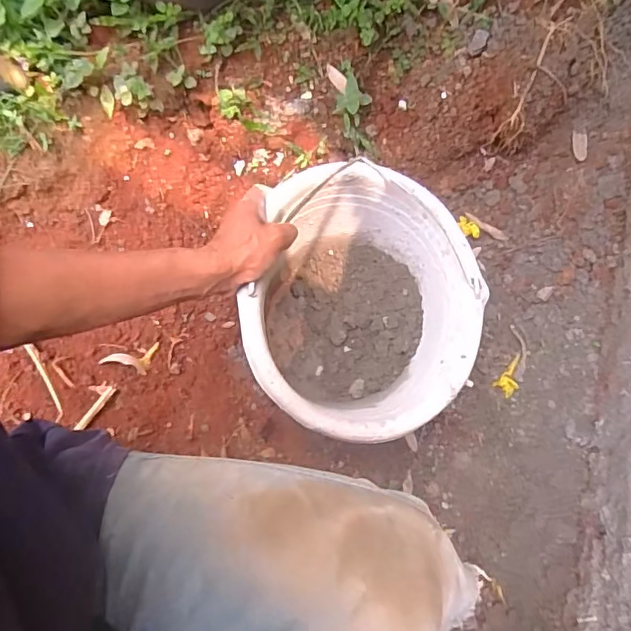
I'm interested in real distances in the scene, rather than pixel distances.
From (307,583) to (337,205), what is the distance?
1.414ft

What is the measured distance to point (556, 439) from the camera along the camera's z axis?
2.147ft

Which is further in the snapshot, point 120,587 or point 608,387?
point 608,387

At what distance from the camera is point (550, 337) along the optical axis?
2.261 feet

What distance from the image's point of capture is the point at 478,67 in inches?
28.06

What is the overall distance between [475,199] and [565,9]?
29.5 centimetres

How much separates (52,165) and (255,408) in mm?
430

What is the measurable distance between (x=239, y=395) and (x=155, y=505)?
0.33 m

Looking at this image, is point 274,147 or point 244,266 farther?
point 274,147

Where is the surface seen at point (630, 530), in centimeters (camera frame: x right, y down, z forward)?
(31.7, 21.6, 50.7)

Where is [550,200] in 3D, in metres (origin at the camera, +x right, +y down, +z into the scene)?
(0.335, -0.164, 0.709)

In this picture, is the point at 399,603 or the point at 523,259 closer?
the point at 399,603

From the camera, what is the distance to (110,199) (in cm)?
74.8

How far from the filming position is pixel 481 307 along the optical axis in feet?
1.83

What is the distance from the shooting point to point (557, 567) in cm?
61.8

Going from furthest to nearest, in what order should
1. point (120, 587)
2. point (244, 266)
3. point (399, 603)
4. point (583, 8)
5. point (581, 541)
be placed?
point (583, 8)
point (581, 541)
point (244, 266)
point (120, 587)
point (399, 603)

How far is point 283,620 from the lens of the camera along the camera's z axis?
1.082 ft

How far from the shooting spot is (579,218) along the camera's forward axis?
684mm

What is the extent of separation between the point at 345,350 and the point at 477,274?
0.22m

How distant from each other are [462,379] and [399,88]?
44.9 cm

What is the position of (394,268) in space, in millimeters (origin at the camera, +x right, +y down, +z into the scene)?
(106, -62, 683)

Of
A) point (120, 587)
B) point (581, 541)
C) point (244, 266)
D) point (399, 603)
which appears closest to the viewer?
point (399, 603)

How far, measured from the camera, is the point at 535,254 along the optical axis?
0.72m
